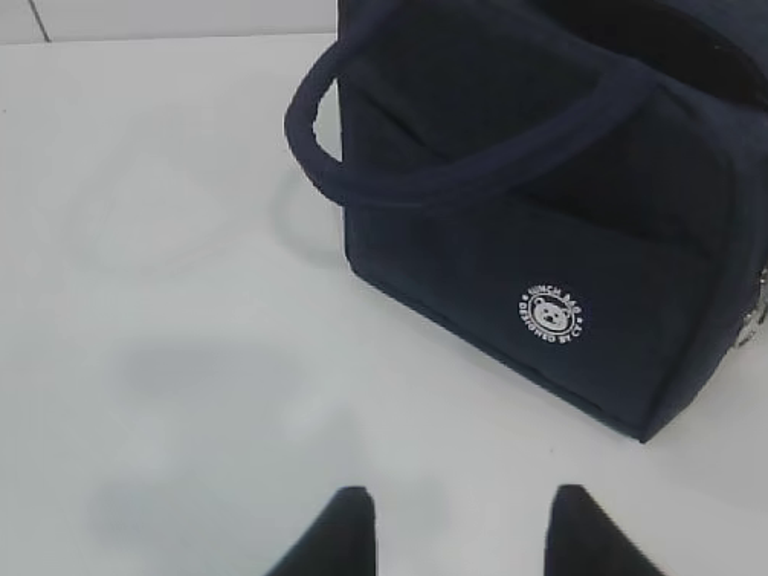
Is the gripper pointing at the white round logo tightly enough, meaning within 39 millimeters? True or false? False.
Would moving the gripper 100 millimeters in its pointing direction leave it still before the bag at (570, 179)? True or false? True.
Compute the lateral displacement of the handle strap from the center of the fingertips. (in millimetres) 2 millimeters right.
